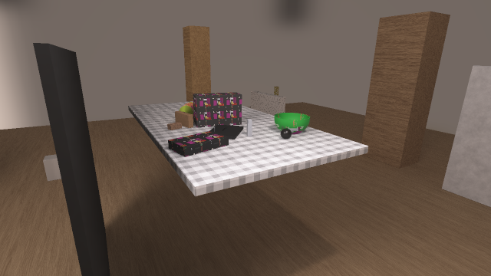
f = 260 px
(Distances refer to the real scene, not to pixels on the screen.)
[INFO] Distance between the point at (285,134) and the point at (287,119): 7.4 cm
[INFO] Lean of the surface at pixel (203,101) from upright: 0 degrees
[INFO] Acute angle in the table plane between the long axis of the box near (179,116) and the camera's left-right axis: 46 degrees
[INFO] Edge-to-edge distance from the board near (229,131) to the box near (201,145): 1.2 cm
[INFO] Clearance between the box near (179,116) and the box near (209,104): 1.4 cm
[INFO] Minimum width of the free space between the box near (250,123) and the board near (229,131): 3.3 cm
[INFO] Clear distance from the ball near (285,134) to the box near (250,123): 11.3 cm
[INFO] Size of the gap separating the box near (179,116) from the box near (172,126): 2.2 cm
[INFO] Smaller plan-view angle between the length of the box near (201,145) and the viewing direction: 46 degrees
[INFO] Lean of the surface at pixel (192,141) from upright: 88 degrees
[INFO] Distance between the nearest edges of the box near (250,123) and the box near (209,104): 17.4 cm
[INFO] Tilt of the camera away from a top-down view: 73 degrees
